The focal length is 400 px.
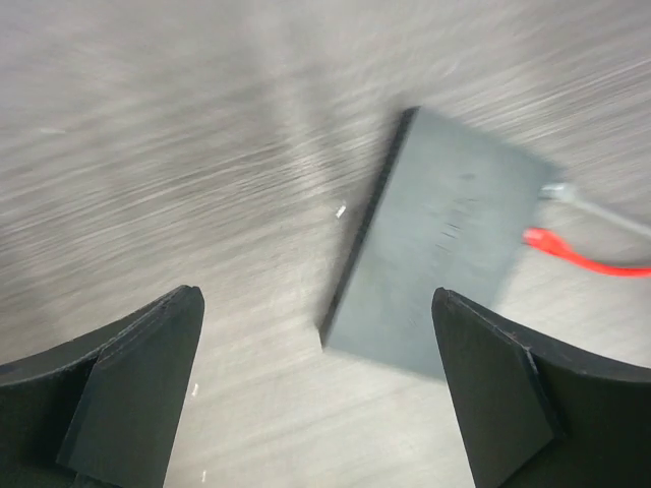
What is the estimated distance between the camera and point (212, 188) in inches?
10.37

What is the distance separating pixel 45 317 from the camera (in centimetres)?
26.8

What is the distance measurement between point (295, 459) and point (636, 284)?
0.989 ft

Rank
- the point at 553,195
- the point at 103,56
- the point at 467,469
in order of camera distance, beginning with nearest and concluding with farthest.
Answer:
the point at 103,56, the point at 553,195, the point at 467,469

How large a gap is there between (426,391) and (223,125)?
0.807 feet

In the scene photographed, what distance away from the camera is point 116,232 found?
0.858 ft

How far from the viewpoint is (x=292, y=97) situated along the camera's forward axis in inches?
10.10

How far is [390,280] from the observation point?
26.2 centimetres

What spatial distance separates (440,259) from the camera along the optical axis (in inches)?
10.36

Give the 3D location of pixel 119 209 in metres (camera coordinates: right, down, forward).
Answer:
(-0.135, -0.024, 0.259)

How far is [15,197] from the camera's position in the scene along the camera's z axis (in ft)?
0.82

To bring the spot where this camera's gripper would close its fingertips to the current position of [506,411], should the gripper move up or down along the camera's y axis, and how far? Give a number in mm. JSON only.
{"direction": "down", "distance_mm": 20}

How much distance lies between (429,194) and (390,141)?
4.7cm

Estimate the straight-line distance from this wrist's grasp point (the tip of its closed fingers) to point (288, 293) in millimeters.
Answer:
136

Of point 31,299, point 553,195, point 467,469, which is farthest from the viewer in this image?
point 467,469

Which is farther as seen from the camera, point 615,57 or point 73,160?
point 615,57

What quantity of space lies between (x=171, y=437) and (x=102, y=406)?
0.149ft

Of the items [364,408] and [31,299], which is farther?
[364,408]

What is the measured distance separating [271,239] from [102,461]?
0.652ft

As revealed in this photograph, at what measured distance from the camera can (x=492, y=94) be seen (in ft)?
0.89

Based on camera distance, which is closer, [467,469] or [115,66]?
[115,66]

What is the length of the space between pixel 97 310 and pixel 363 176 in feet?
0.67

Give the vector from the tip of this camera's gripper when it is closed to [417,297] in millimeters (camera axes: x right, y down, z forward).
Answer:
(64, 16, 118)

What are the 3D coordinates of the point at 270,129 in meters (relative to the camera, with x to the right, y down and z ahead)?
(-0.037, -0.076, 0.260)

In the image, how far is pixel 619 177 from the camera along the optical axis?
0.958 feet

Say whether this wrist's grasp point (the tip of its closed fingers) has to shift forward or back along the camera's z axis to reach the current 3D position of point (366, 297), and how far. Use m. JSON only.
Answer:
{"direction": "forward", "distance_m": 0.113}

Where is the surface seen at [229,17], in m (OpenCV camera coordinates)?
(-0.060, -0.141, 0.244)
